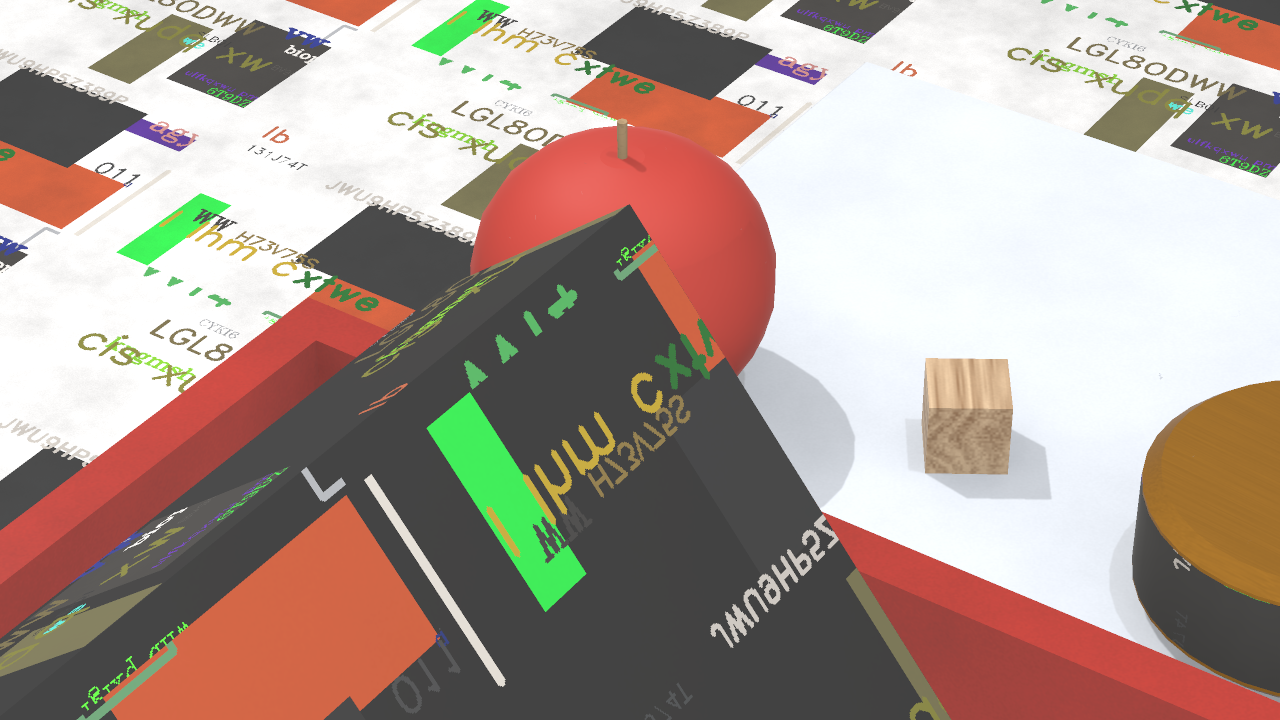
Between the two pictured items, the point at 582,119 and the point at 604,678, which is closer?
the point at 604,678

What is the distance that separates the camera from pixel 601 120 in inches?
88.30

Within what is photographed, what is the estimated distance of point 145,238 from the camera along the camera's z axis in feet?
6.972

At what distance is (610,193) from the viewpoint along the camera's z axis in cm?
75.8

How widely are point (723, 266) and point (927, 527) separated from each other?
81 millimetres

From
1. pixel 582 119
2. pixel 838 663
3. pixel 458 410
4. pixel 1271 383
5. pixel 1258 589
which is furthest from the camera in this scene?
pixel 582 119

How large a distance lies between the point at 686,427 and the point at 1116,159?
39.7 cm

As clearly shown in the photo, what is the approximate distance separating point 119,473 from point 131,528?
0.041 ft

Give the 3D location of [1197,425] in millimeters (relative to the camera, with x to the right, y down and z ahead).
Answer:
(132, 15, 739)

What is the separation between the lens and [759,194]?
883mm

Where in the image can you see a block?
(966,416)

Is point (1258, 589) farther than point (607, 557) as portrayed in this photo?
Yes

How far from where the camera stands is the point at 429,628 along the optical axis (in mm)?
482

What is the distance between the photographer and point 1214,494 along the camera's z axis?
718 mm

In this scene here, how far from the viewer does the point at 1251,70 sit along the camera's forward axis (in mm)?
2294

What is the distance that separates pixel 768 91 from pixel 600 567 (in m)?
1.784

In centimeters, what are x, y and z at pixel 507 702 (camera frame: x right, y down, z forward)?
(-2.1, 5.4, 48.8)

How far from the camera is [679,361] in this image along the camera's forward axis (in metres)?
0.530
